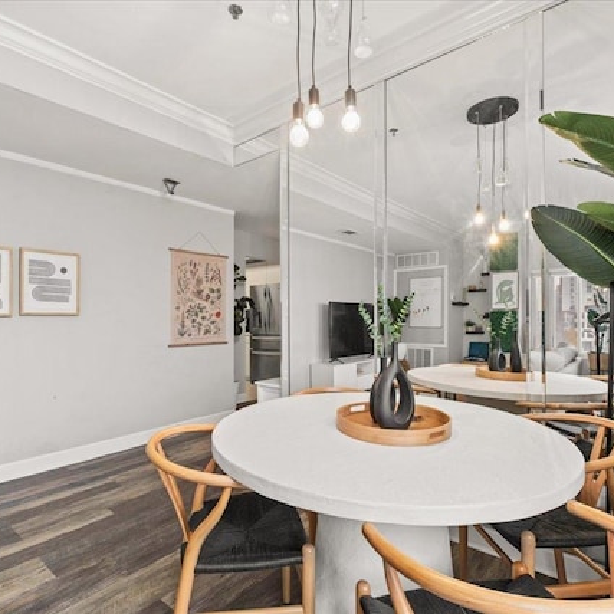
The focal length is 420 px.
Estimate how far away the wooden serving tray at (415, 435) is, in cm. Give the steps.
Endpoints: (336, 422), (451, 428)
True size: about 36.7 cm
Size in the image = sqrt((451 - 336)^2 + (428 - 422)^2) = 115 px
Distance = focal length * true size / size in the image = 420 * 36.7 / 115 = 134.0 cm
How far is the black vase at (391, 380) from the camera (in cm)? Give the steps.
Endpoints: (393, 342), (392, 429)
True size: about 28.7 cm
Size in the image = sqrt((393 - 392)^2 + (429 - 342)^2) = 87 px
Distance = focal length * true size / size in the image = 420 * 28.7 / 87 = 138.6 cm
